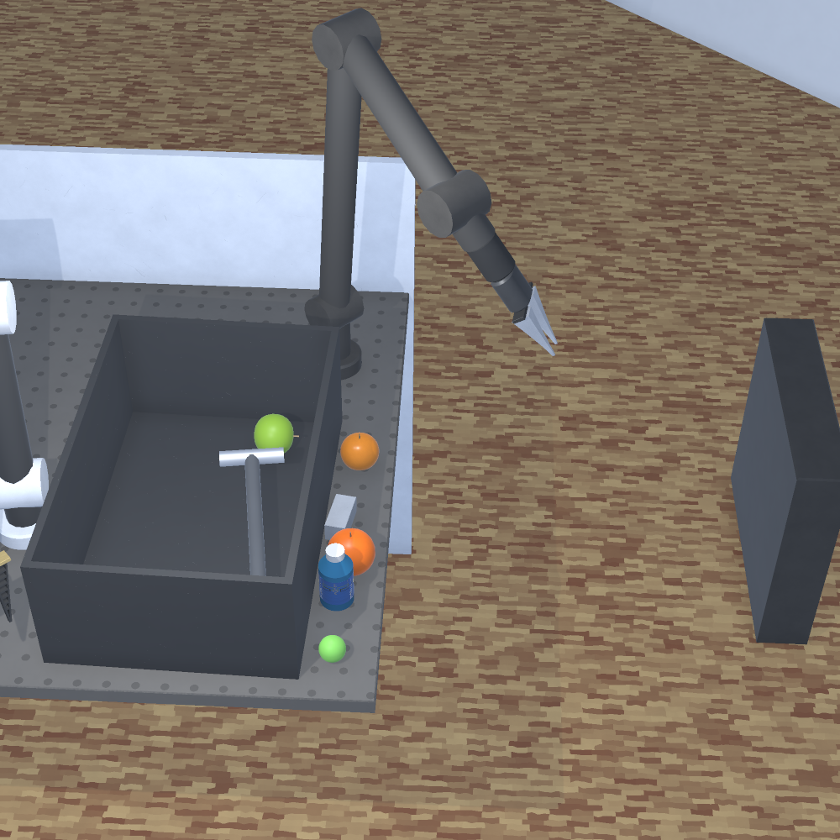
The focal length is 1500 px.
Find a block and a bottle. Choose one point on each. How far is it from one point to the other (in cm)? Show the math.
Block: pixel (340, 515), depth ≈ 253.7 cm
Bottle: pixel (336, 579), depth ≈ 237.4 cm
Gap in the image plane ≈ 9.1 cm
Depth gap = 253.7 − 237.4 = 16.3 cm
Total distance = √(gap in the image plane² + depth gap²) = √(9.1² + 16.3²) = 18.7 cm
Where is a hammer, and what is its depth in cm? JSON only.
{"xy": [254, 496], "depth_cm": 250.2}
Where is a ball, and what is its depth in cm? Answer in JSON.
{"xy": [332, 648], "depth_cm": 231.9}
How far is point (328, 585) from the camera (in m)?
2.389
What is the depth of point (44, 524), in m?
2.262
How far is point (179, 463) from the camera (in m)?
2.674
